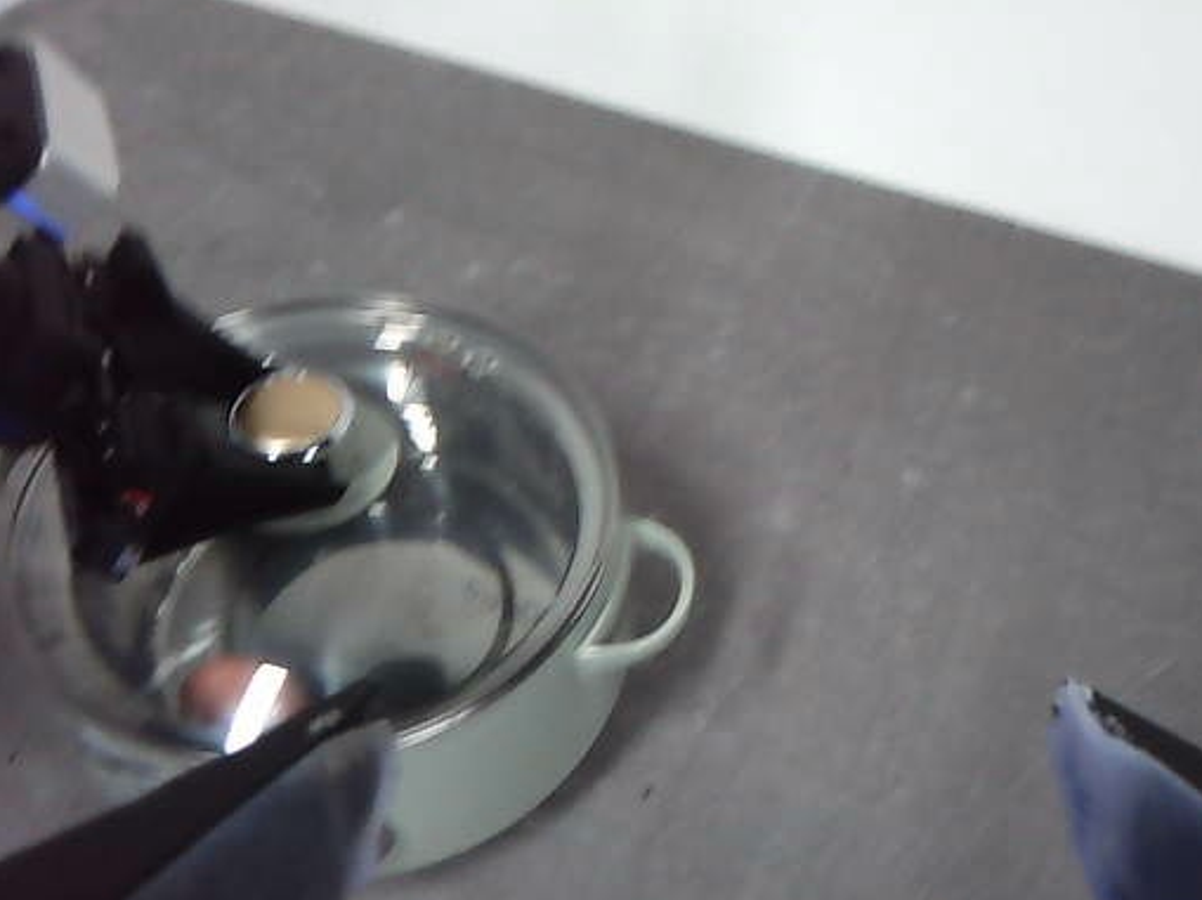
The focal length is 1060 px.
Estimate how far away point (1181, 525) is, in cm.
64.7
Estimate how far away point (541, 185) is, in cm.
80.2
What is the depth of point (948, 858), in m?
0.511
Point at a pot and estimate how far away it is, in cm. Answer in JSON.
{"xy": [473, 589], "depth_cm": 54.5}
